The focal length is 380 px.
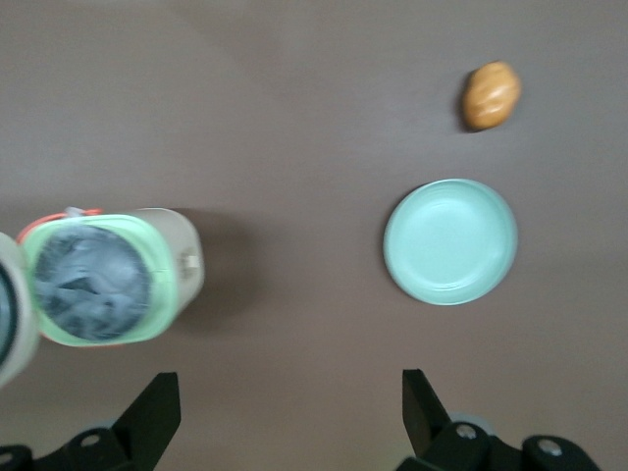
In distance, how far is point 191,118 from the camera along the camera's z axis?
0.579 m

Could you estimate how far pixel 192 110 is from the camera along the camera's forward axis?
1.893 feet

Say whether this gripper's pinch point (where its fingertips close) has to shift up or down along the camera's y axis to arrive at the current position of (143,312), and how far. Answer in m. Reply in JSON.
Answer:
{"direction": "down", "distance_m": 0.036}

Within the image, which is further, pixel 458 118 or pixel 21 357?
pixel 458 118

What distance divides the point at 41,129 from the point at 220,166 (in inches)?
11.15

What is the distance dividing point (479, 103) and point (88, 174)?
59.8 centimetres

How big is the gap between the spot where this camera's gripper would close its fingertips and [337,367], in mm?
515

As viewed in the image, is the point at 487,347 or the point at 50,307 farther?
the point at 487,347

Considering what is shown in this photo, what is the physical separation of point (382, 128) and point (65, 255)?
0.455 m

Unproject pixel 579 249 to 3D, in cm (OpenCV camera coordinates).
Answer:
(42.1, 2.2, 60.5)

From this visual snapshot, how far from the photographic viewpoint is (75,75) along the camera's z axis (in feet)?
1.867

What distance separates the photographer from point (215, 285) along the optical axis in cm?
62.0

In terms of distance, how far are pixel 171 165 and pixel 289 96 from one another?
21.3 cm

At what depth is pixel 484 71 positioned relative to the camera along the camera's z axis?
1.732ft

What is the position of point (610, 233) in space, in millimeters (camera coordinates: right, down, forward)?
(469, -5, 600)

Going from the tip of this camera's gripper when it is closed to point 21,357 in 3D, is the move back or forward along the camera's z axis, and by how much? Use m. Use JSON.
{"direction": "forward", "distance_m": 0.266}

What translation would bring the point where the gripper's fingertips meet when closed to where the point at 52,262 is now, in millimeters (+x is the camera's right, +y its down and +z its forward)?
(-294, -23, 273)

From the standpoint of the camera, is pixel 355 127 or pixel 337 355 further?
pixel 337 355

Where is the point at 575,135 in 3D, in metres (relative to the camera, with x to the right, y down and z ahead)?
(0.396, -0.155, 0.577)

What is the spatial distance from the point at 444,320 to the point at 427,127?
31.4 centimetres

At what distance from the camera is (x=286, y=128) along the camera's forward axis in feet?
1.904

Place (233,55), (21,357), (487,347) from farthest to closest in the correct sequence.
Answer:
(487,347), (233,55), (21,357)

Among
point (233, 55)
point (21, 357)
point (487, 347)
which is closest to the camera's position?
point (21, 357)

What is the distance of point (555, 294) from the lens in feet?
2.024

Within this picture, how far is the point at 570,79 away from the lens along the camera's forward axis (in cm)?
56.5

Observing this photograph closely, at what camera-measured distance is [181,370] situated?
0.642 m

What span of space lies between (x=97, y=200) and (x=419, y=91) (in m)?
0.531
